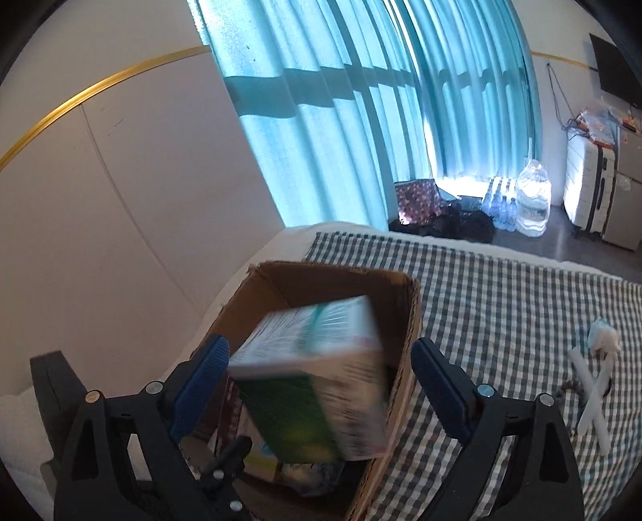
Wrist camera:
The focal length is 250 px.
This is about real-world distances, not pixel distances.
Euclidean the spot at pixel x=505, y=139–the spot at pixel x=310, y=74 = 1.51 m.
greater camera distance (the spot at pixel x=165, y=309, the spot at pixel x=310, y=74) = The spot at pixel x=310, y=74.
the spot at pixel x=505, y=139 minus the spot at pixel x=341, y=60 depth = 0.50 m.
the spot at pixel x=181, y=100 depth from viewpoint = 0.36 m.
range to the spot at pixel x=521, y=246 = 1.05 m.
the spot at pixel x=200, y=164 distance from lens = 0.44 m.
